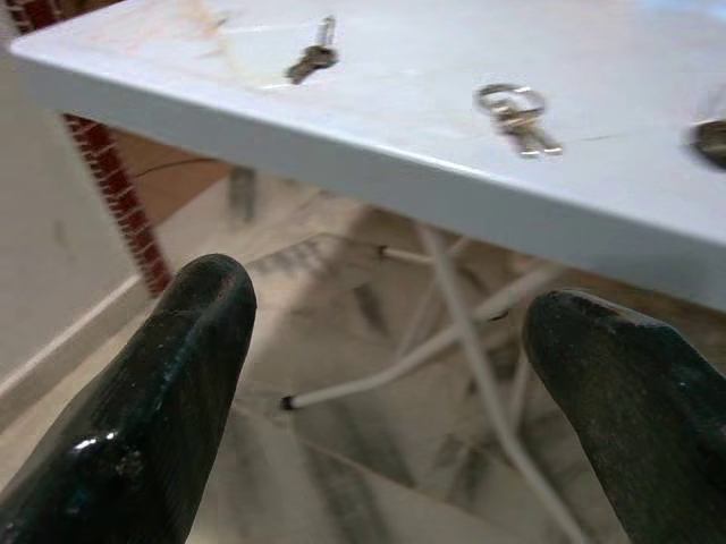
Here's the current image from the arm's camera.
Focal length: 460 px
From the camera's viewpoint, the farther of the surface at x=322, y=405 and the surface at x=317, y=240 is the surface at x=317, y=240.
The Euclidean distance from the surface at x=322, y=405 to the surface at x=594, y=101 measures 76.4 cm.
The z-distance from the camera to the surface at x=270, y=45 is 35.3 cm.
The range from the camera to the surface at x=518, y=76 is 32.6 cm.
As for the surface at x=694, y=370 and the surface at x=369, y=466, the farther away is the surface at x=369, y=466.
The surface at x=594, y=101 is at a depth of 30.3 cm.
